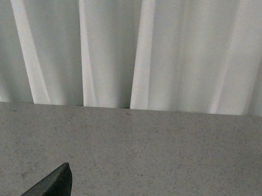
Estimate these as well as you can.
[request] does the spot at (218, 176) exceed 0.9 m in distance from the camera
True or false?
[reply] false
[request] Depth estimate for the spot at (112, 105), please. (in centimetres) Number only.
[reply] 68.4
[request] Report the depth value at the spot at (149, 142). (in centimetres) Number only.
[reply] 55.0
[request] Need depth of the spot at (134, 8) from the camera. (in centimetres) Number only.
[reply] 58.6
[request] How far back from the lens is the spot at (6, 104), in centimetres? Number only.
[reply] 71.5
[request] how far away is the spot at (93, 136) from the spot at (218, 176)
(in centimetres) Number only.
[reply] 27.5
